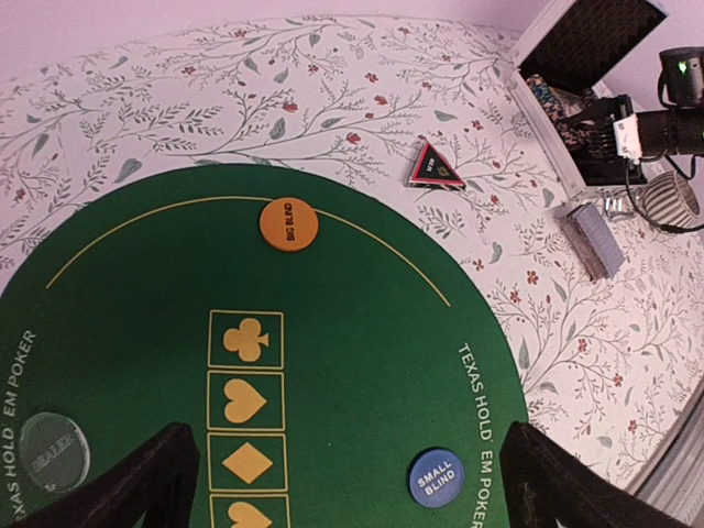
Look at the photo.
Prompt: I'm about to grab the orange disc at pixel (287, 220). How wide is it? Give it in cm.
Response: 4.8cm.

